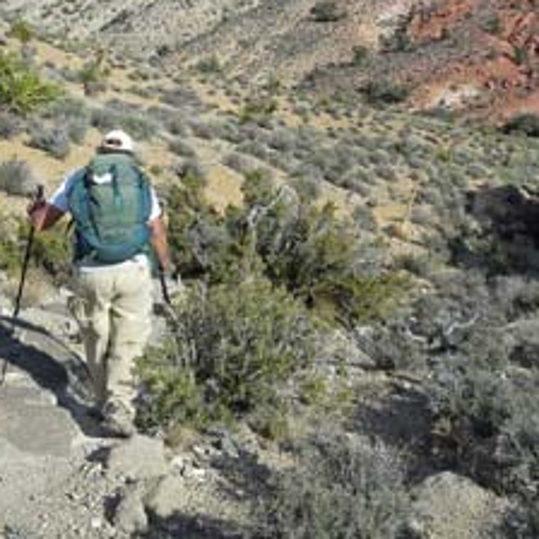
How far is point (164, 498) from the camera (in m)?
4.61
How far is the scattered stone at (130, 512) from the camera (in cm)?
447.3
